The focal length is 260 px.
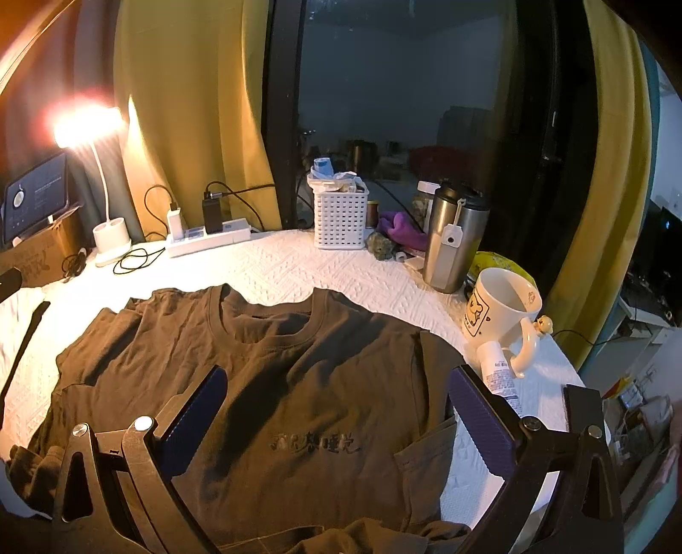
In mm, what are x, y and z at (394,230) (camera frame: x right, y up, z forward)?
(103, 114, 463)

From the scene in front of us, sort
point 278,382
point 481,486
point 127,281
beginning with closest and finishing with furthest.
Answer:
1. point 481,486
2. point 278,382
3. point 127,281

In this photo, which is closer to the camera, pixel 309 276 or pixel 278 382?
pixel 278 382

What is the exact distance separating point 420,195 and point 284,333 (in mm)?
375

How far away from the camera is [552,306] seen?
61.2 centimetres

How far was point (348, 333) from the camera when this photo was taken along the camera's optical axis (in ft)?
1.00

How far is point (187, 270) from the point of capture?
0.43 meters

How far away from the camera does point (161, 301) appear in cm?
33.7

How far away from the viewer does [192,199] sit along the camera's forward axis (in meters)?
0.47

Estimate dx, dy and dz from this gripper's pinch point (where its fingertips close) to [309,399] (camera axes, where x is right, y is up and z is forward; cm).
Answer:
(-3.0, -7.0, 11.9)

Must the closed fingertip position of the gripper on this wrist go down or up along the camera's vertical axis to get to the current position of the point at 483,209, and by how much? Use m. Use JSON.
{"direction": "up", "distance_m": 0.149}

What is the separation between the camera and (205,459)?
183mm

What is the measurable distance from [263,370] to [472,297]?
269mm

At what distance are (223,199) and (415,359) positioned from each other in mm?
494

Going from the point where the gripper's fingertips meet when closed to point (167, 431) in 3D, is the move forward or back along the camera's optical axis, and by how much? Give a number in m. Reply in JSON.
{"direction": "back", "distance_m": 0.069}

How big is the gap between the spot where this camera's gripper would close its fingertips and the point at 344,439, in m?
0.13

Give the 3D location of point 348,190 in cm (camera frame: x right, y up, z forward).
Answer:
(1.7, 17.7, 42.9)

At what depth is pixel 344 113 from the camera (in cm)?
48.3

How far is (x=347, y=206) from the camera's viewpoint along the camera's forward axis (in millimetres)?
446

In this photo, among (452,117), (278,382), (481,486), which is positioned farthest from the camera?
(452,117)

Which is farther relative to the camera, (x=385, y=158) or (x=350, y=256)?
(x=385, y=158)

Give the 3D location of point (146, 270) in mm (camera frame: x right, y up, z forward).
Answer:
(-378, 45, 419)

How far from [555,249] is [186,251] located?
980mm

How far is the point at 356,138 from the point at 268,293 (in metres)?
0.41

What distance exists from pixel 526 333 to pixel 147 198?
702 mm

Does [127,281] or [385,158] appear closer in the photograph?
[127,281]

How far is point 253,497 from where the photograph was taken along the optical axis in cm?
16.6
